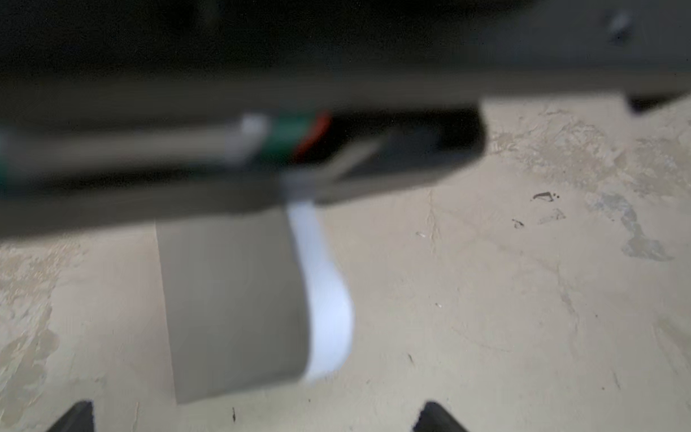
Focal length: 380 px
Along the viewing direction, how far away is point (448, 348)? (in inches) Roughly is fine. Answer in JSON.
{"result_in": 11}
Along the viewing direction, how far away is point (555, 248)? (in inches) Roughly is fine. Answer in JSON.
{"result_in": 13}
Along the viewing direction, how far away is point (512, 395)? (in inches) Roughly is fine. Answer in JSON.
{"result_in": 11}
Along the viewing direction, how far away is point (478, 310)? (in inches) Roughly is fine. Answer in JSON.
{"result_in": 12}
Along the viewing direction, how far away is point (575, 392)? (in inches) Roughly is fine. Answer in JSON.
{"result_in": 11}
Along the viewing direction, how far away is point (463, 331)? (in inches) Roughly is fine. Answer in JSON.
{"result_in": 11}
